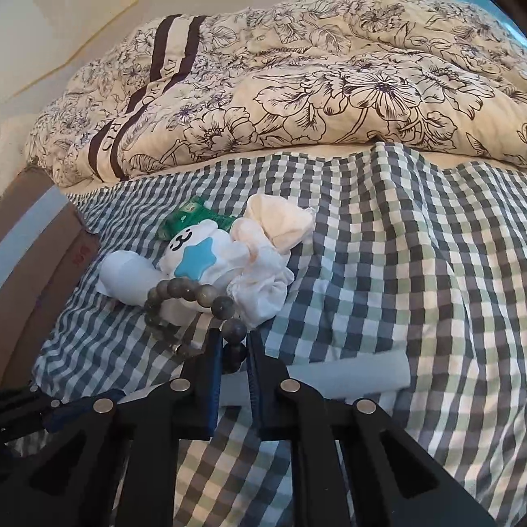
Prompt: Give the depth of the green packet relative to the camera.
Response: 8 in

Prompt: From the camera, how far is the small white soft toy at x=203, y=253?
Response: 6 in

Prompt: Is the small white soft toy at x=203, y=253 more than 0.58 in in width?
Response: yes

